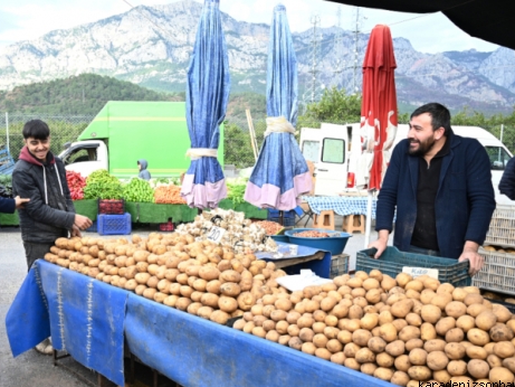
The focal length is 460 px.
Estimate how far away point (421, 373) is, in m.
1.894
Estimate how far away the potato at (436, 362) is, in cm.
188.8
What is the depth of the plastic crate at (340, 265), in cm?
538.7
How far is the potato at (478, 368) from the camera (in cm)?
181.2
